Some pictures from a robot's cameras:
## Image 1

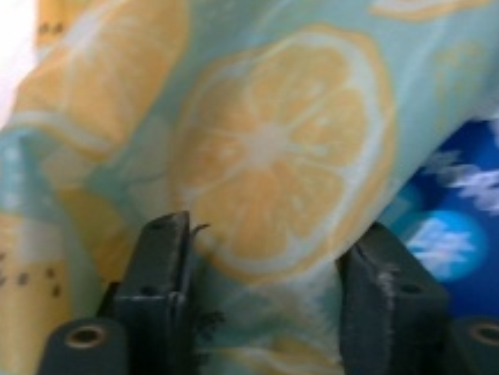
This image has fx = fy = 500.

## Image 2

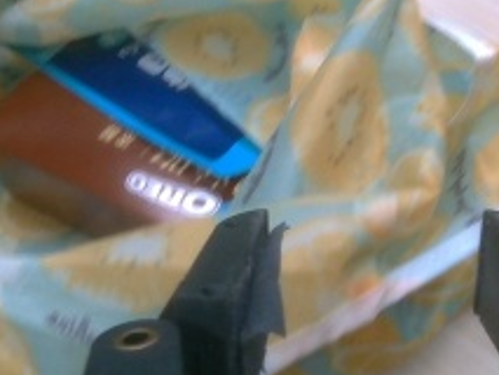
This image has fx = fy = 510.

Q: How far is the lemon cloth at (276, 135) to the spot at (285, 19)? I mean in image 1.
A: About 1.1 inches
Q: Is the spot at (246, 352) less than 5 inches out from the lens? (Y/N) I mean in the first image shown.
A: Y
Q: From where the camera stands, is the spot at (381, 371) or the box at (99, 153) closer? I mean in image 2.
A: The spot at (381, 371)
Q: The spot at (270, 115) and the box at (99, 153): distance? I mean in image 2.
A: About 2.9 inches
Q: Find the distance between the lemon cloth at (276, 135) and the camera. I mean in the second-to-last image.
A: About 4.0 inches
